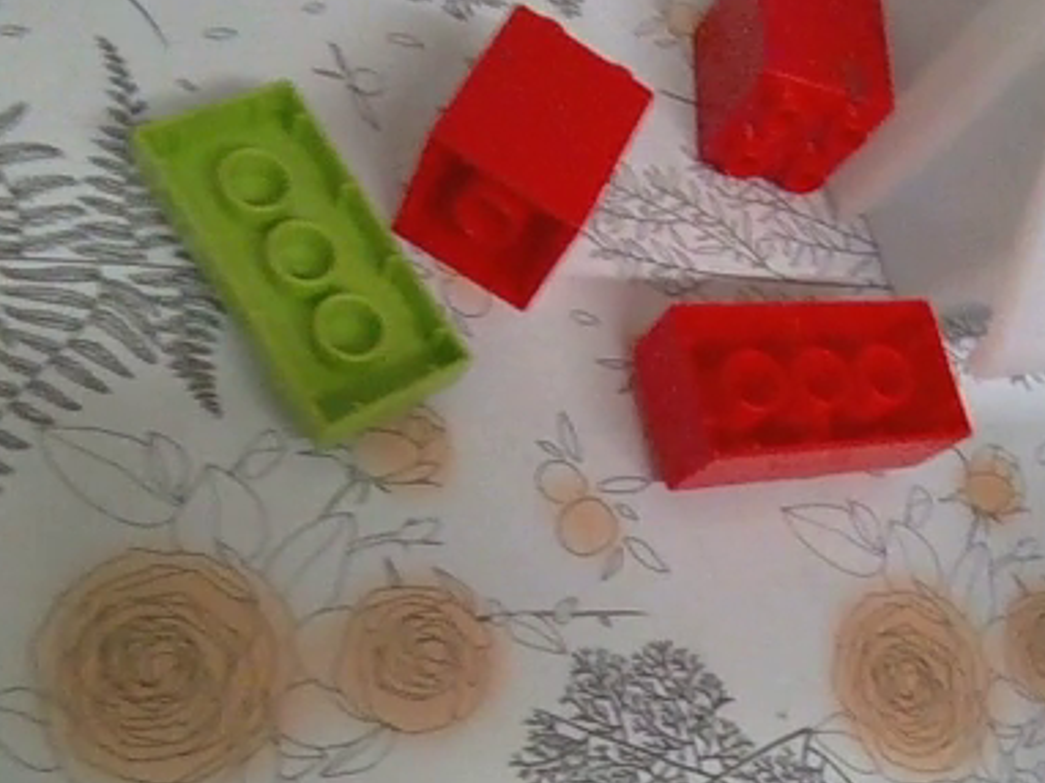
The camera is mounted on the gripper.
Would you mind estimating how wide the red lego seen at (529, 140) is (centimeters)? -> 3 centimeters
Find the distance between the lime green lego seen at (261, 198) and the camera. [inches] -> 8 inches
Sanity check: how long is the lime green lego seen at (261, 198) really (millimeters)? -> 65 millimeters
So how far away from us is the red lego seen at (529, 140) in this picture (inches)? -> 8 inches
